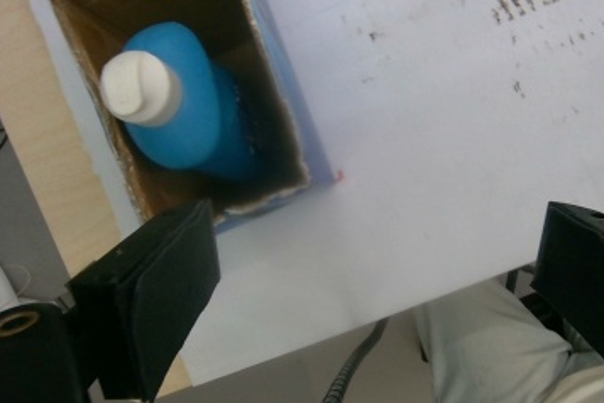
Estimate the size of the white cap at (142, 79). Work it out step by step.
True size ~ 3.1 cm
Edges: (142, 51), (142, 124)
Size in the image = 124 - 51 = 73 px
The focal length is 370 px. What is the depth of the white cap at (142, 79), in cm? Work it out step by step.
Depth = focal length * true size / size in the image = 370 * 3.1 / 73 = 15.7 cm
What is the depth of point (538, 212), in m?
0.351
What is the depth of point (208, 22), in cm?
26.8
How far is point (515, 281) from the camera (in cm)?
86.6
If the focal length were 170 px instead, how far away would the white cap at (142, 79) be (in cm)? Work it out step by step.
Depth = focal length * true size / size in the image = 170 * 3.1 / 73 = 7.2 cm
